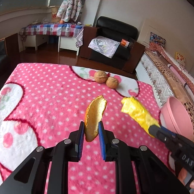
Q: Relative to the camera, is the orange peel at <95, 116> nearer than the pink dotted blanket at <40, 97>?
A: Yes.
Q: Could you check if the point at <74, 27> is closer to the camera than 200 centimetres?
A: Yes.
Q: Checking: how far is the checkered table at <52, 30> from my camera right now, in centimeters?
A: The checkered table at <52, 30> appears at a camera distance of 105.5 centimetres.
